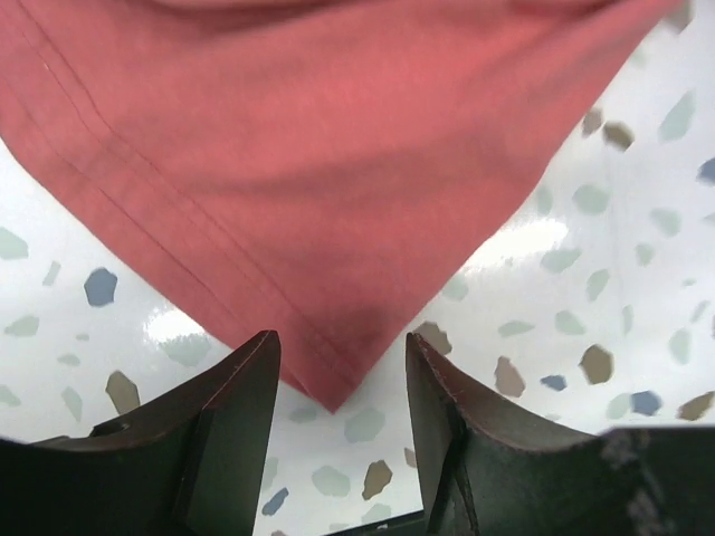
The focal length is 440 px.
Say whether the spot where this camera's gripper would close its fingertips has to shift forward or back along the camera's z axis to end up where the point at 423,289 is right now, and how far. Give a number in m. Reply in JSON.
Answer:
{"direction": "forward", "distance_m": 0.030}

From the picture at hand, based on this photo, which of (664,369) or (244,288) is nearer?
(244,288)

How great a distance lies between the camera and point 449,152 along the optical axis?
16.8 centimetres

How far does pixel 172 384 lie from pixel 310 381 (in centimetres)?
5.6

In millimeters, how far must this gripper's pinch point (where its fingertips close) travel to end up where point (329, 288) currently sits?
33

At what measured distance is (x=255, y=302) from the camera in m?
0.17

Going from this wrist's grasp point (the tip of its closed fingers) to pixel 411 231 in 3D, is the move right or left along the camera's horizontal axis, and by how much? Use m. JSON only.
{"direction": "right", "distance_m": 0.027}

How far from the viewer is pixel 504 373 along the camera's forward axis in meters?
0.19

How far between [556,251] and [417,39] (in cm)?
10.0

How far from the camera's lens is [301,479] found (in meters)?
0.19

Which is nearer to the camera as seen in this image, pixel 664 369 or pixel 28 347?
pixel 28 347

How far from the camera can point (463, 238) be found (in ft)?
0.57

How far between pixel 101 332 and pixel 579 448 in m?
0.18

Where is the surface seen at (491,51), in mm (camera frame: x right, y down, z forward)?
(47, -82, 162)

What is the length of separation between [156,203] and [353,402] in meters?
0.11

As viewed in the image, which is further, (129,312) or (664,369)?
(664,369)

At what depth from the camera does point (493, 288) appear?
180mm

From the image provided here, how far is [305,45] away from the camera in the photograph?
157 millimetres

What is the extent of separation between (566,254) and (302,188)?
111mm

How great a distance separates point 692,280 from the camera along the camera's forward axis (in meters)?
0.19

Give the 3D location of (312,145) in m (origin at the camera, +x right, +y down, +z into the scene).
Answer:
(-0.020, -0.048, 0.164)

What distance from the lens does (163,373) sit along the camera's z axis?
17.7 cm

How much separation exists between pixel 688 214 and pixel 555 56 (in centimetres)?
8.7

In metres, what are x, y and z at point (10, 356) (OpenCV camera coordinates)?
(-0.141, 0.034, 0.172)

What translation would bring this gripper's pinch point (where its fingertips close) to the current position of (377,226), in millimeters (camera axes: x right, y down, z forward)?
(13, -42, 23)
